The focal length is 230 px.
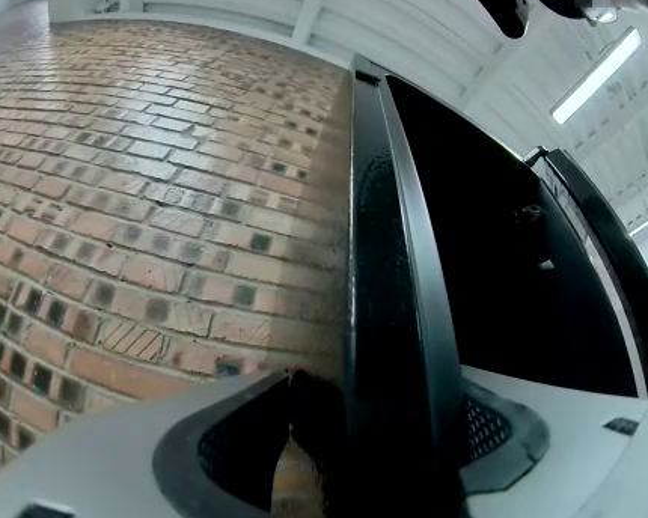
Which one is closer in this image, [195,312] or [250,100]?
[195,312]

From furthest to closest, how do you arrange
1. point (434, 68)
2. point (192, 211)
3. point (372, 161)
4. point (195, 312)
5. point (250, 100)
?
point (434, 68)
point (250, 100)
point (192, 211)
point (195, 312)
point (372, 161)

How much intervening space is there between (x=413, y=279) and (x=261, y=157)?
610 millimetres

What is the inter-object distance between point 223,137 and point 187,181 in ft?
0.611

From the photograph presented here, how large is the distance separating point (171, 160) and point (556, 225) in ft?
2.585

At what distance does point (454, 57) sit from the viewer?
48.71 inches

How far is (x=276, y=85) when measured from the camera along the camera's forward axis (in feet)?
2.635

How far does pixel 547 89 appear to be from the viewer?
3.732ft

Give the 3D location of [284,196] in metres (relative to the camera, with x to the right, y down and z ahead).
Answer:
(-0.098, -0.150, 0.540)

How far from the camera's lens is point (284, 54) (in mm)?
1011

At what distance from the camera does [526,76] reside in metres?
1.133

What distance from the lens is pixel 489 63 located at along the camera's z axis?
1.179 m

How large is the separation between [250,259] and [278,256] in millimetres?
54

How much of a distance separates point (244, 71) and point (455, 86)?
170.4 cm

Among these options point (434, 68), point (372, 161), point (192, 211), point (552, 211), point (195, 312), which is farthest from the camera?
point (434, 68)

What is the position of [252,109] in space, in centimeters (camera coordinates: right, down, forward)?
(-25.3, -49.5, 67.4)

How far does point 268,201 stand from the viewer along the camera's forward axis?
1.706ft

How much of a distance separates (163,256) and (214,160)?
278 mm

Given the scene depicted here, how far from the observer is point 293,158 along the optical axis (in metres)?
0.613

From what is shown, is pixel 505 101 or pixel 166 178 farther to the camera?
pixel 505 101

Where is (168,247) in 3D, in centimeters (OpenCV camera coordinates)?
(-29.7, -1.9, 40.1)

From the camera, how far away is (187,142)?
530 mm

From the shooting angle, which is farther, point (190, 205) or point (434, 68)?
point (434, 68)
